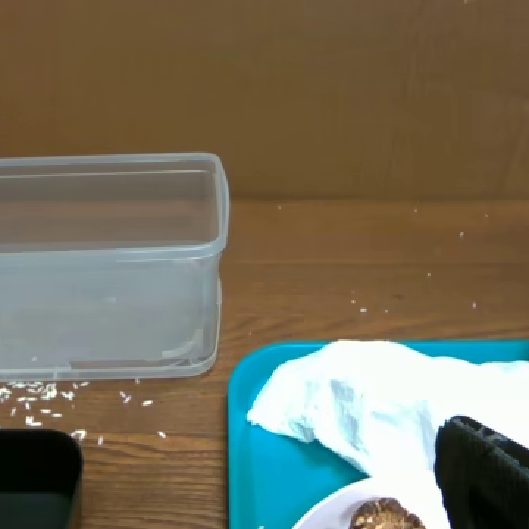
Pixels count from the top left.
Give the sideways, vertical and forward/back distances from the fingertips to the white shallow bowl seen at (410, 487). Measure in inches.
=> right: 4.0; down: 5.3; forward: 3.8
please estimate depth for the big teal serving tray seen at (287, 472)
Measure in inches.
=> 10.6
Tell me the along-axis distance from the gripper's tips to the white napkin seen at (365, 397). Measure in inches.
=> 5.3
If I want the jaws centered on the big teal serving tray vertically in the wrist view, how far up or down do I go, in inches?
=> down: 5.9
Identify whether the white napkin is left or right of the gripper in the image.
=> right
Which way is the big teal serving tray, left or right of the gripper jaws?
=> right
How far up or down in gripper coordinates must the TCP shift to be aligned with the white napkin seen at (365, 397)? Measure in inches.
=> down: 4.3
